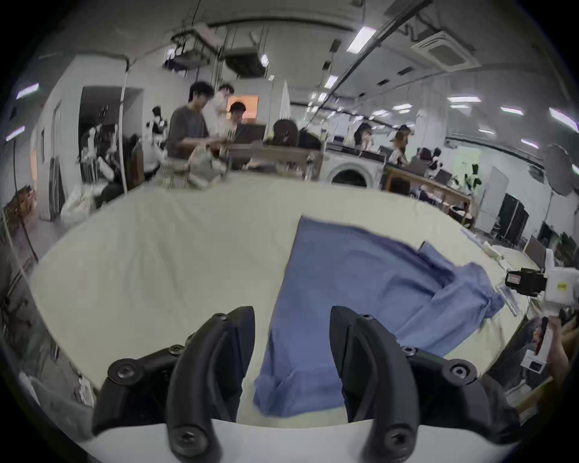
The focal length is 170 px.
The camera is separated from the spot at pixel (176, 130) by 1093 millimeters.
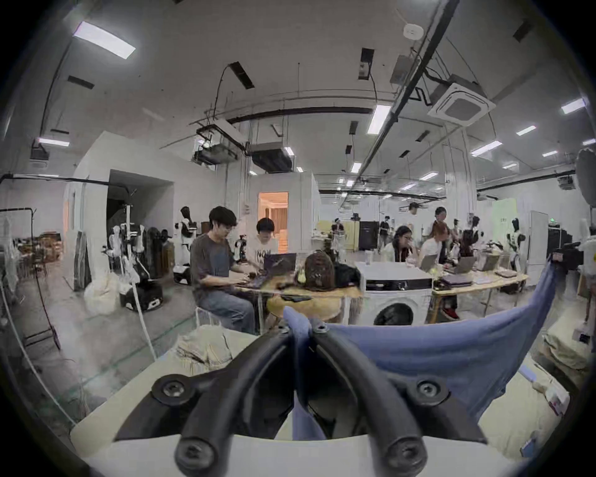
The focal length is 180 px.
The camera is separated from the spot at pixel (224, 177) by 5579 millimeters.
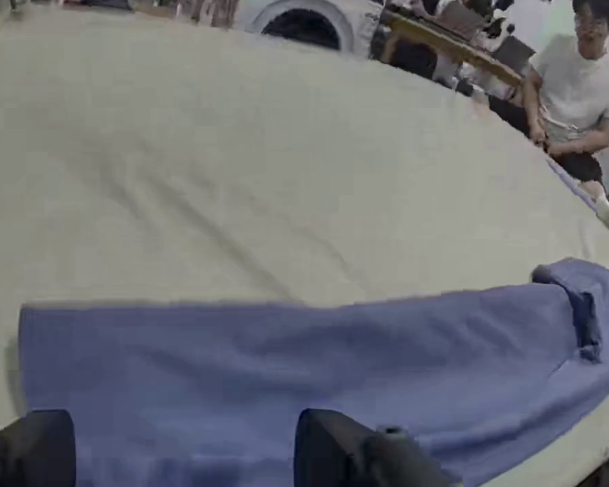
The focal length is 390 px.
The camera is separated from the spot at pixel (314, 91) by 638 millimeters.
